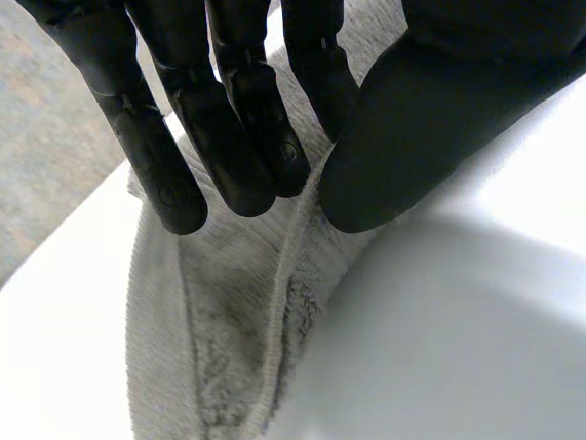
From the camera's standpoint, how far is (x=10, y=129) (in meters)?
0.549

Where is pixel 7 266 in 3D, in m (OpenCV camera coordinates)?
(-0.414, 0.067, 0.583)

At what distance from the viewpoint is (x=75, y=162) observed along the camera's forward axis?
0.596 meters

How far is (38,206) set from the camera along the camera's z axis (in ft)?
1.921

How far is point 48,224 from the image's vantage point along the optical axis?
1.957 feet

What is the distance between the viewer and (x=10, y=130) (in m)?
0.550

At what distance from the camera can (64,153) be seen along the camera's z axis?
58.6 centimetres

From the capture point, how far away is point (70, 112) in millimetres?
579

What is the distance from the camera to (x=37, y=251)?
1.863 ft

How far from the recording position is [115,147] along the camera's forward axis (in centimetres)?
61.8
